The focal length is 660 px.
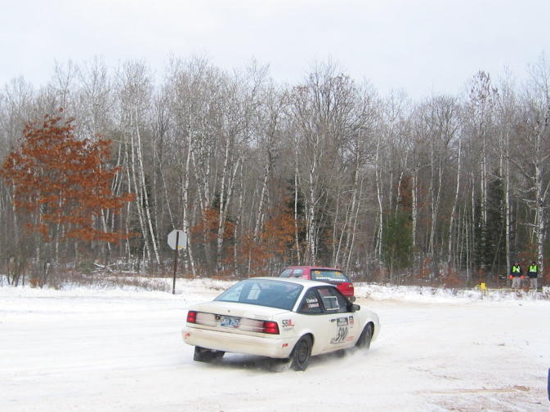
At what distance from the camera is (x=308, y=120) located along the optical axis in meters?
49.5

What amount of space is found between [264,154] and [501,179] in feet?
66.4

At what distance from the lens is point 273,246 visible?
43993 mm

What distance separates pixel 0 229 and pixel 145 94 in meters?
30.8

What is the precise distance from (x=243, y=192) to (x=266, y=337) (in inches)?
1830

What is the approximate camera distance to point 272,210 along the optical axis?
51.3m

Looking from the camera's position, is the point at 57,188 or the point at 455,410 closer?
the point at 455,410

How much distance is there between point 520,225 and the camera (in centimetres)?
6568

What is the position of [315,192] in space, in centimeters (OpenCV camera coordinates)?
(271, -91, 4453)

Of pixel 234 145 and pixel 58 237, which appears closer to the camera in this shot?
pixel 58 237

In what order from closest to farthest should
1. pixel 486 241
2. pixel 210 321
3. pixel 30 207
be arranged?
1. pixel 210 321
2. pixel 30 207
3. pixel 486 241

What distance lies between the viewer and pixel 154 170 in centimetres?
5850

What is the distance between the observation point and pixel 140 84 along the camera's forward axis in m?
53.2

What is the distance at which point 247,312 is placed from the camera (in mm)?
10515

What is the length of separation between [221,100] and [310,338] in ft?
136

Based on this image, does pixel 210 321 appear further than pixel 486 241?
No

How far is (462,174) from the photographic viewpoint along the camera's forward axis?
232 ft

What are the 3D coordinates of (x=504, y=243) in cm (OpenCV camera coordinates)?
(2101, 348, 6197)

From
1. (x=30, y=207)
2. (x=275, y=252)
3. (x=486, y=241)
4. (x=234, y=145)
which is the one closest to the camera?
(x=30, y=207)

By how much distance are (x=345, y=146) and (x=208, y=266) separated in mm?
14605

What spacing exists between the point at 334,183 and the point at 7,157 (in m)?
24.3

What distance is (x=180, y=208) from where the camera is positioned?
55.5 m

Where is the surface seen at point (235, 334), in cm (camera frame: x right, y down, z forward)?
(-63, 206, 1047)
